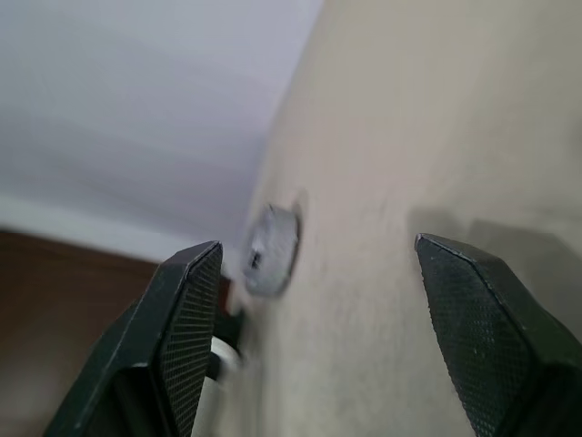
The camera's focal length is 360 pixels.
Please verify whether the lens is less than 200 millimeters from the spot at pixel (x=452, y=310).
yep
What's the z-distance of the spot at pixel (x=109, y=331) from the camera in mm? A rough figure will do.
65 millimeters
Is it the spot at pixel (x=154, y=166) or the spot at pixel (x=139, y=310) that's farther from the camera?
the spot at pixel (x=154, y=166)
